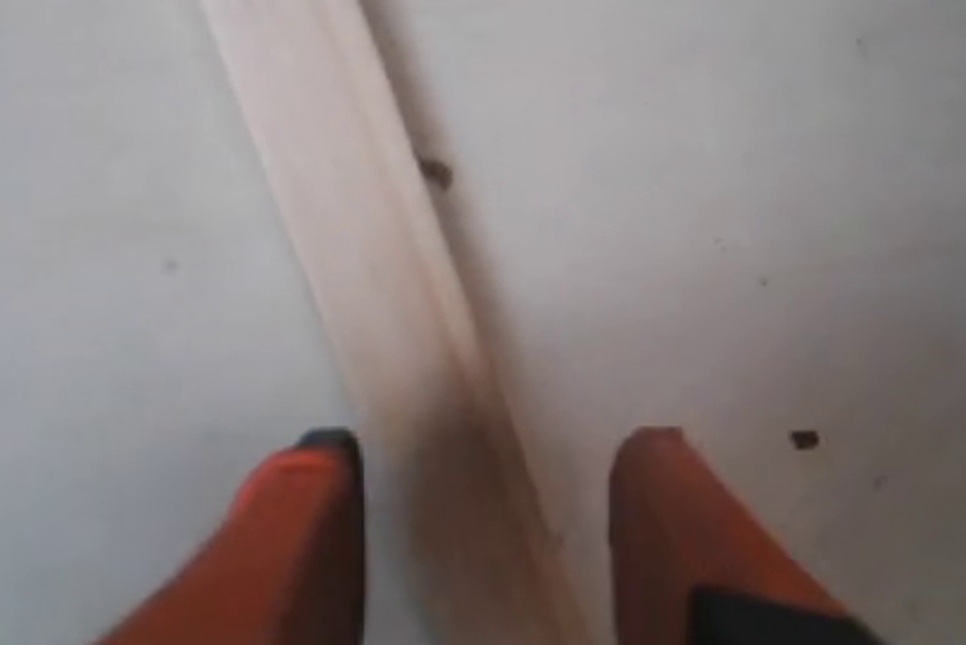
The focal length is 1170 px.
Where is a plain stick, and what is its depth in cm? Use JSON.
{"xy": [403, 351], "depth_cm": 15.0}
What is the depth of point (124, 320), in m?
0.14
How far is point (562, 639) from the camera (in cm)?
15.0
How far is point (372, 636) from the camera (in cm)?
14.9
